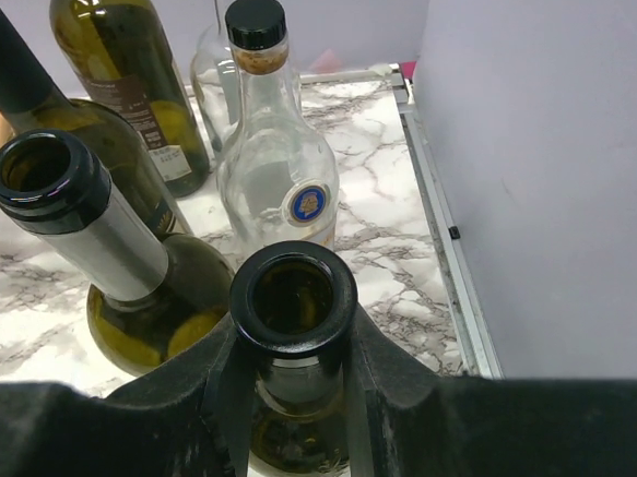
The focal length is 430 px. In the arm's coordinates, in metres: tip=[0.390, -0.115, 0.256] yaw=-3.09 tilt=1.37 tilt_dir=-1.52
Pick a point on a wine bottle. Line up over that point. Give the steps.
Wine bottle: pixel (293, 298)
Where the gripper would land: (303, 309)
Offset right in the picture ≈ -0.003 m
Offset up in the picture ≈ 0.000 m
Picture right, in the arm's axes = (cos(yaw), sin(yaw)) = (cos(-3.09), sin(-3.09)) = (-0.999, -0.052)
Picture up, in the arm's axes = (-sin(yaw), cos(yaw)) = (0.052, -0.999)
Move = offset right × picture right + offset up × picture up = -0.003 × (-0.999, -0.052) + 0.000 × (0.052, -0.999) = (0.003, 0.000) m
Target = tip + move = (0.390, -0.115) + (0.003, 0.000) = (0.393, -0.115) m
Length of the move = √(0.003² + 0.000²) = 0.003 m
Already lined up (within 0.02 m)? 0.003 < 0.02, so yes
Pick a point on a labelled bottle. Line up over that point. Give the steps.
Labelled bottle: pixel (276, 173)
Where the gripper would land: (303, 309)
Offset right in the picture ≈ -0.021 m
Offset up in the picture ≈ 0.120 m
Picture right, in the arm's axes = (cos(yaw), sin(yaw)) = (cos(-3.09), sin(-3.09)) = (-0.999, -0.052)
Picture up, in the arm's axes = (-sin(yaw), cos(yaw)) = (0.052, -0.999)
Move = offset right × picture right + offset up × picture up = -0.021 × (-0.999, -0.052) + 0.120 × (0.052, -0.999) = (0.027, -0.119) m
Target = tip + move = (0.390, -0.115) + (0.027, -0.119) = (0.417, -0.234) m
Length of the move = √(0.027² + (-0.119)²) = 0.122 m
Already lined up (within 0.02 m)? 0.122 ≥ 0.02, so no
